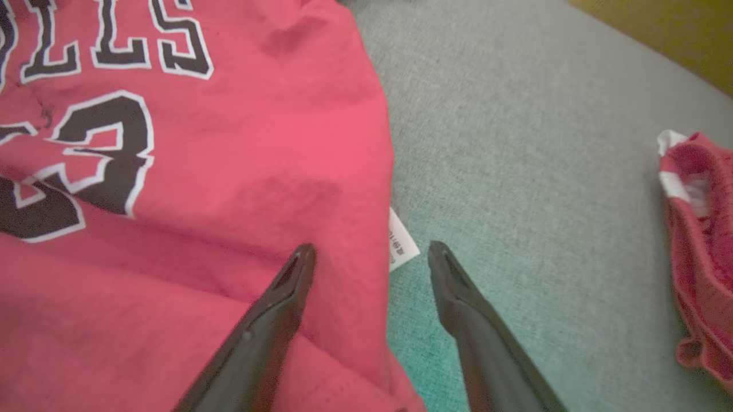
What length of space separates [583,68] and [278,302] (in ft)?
0.83

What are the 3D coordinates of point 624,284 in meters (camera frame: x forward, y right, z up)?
(0.144, 0.135, -0.029)

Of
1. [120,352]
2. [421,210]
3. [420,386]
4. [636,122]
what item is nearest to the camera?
[120,352]

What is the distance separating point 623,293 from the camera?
0.14 m

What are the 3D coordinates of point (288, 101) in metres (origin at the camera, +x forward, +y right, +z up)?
(0.132, -0.037, 0.060)

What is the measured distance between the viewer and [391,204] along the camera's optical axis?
135 mm

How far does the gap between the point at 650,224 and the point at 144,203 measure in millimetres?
252

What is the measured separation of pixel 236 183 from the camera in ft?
0.35

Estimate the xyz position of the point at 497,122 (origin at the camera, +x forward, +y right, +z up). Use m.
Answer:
(0.161, 0.075, 0.062)

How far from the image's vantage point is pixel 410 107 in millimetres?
153

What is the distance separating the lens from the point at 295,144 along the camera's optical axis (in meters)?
0.12

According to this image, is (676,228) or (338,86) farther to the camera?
(676,228)

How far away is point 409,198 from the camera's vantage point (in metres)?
0.14

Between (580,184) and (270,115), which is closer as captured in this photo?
(270,115)

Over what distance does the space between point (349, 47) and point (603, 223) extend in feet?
0.53

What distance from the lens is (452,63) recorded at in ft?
0.56

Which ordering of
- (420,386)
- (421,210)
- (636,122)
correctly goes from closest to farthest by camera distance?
1. (420,386)
2. (421,210)
3. (636,122)

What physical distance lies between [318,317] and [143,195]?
77 millimetres

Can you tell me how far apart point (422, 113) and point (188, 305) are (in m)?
0.14

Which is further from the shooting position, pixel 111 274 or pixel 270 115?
pixel 270 115

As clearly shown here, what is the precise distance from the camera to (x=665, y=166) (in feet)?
0.52

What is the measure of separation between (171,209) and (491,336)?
0.364 ft

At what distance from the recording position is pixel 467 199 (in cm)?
14.2
